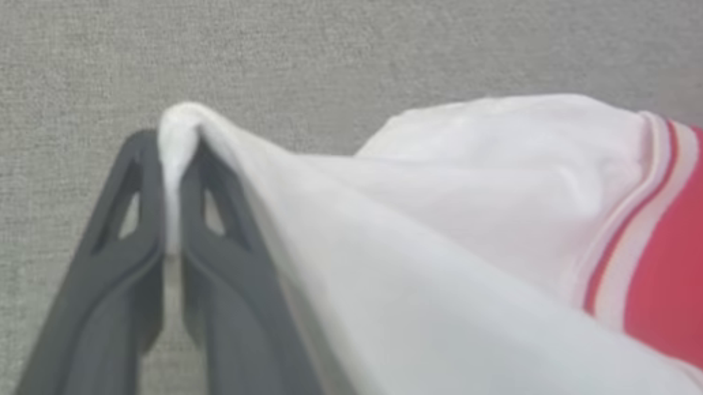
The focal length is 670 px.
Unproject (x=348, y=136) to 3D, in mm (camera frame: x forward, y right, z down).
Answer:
(221, -1, -20)

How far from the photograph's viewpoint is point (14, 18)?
0.224 m

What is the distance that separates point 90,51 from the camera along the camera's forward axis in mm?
222

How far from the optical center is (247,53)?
234 millimetres

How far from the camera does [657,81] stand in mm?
263

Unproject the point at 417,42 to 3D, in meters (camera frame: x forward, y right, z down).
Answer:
(0.252, 0.024, -0.057)

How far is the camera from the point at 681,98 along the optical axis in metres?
0.260

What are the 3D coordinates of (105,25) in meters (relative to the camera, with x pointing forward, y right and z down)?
(0.230, -0.088, -0.063)

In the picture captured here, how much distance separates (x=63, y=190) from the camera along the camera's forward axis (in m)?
0.191

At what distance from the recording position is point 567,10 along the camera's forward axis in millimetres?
279

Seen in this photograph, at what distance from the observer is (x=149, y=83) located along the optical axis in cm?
21.8

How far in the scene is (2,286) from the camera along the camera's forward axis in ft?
0.563
